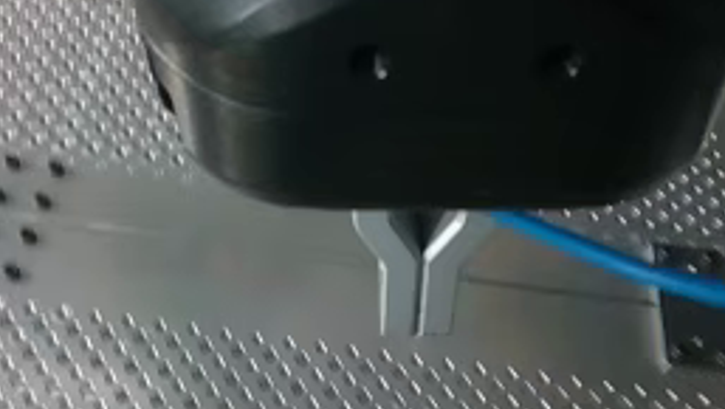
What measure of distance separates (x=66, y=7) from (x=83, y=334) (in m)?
0.31

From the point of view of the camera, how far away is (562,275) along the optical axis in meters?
0.58

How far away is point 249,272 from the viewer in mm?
554

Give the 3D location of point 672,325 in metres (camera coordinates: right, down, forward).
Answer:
(0.202, 0.079, 0.558)

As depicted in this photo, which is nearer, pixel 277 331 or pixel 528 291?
pixel 277 331

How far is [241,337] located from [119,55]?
0.896 feet

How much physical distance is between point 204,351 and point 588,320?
0.25m

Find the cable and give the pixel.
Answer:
[619,258]

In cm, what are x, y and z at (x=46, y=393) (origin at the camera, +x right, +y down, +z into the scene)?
(-18.2, 10.9, 48.5)

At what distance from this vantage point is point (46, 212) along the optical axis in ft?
1.86

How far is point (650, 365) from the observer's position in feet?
1.78

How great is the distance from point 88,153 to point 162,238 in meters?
0.09

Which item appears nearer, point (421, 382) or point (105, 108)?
point (421, 382)

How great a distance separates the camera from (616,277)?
0.58 metres

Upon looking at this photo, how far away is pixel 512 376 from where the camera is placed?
1.735 ft

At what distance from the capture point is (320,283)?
0.56 meters

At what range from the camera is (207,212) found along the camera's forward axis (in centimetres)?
58.3

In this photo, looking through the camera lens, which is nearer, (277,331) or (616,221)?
(277,331)
